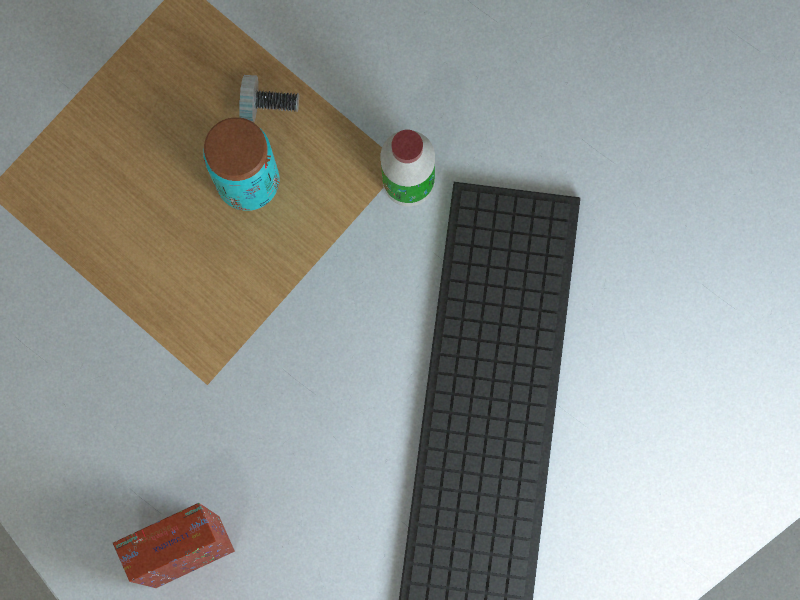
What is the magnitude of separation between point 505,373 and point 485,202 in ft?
0.577

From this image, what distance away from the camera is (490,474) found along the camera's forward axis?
1.873m

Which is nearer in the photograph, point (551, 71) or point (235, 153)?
point (235, 153)

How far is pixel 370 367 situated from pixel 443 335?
81mm

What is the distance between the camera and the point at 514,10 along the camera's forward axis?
1.977m

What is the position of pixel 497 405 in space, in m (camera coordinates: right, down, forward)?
(0.097, 0.105, 1.884)

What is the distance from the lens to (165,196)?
1946mm

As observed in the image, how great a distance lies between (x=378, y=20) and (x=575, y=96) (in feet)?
0.721

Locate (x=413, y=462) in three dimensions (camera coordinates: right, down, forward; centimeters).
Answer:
(1.3, 16.2, 189.2)

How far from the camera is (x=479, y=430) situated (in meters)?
1.880

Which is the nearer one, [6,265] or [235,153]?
[235,153]

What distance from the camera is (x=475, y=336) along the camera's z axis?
6.224 feet

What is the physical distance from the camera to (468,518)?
6.115ft

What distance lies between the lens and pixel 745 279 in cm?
192.1

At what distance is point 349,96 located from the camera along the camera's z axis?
196.3 centimetres

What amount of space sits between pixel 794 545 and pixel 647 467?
2.468 ft
